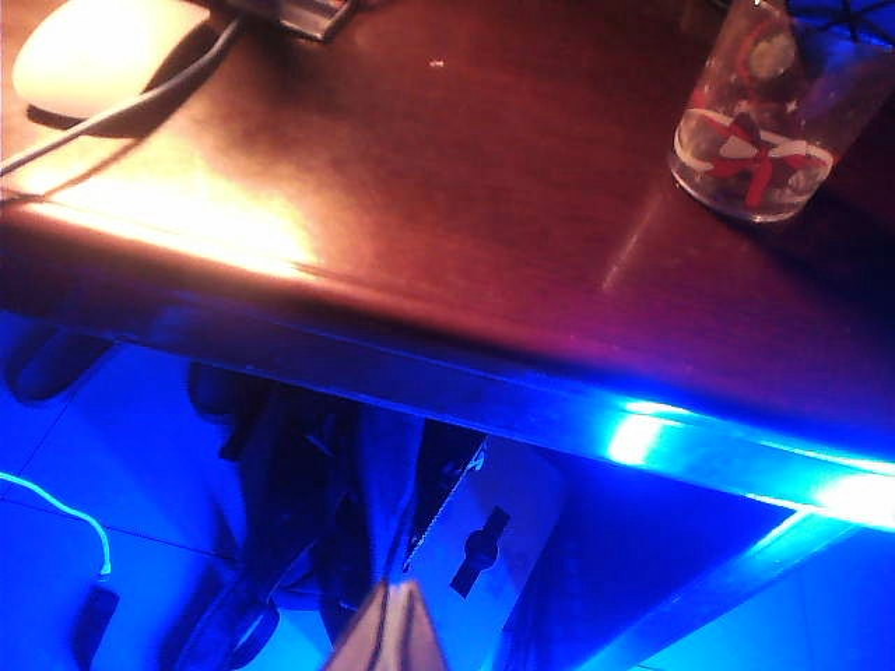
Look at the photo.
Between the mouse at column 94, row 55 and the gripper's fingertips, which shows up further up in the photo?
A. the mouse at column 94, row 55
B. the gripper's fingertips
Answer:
A.
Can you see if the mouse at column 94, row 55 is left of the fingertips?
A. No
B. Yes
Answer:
B.
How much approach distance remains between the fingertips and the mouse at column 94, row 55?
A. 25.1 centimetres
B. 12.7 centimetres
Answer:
A.
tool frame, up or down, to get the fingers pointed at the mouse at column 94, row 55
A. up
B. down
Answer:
A.
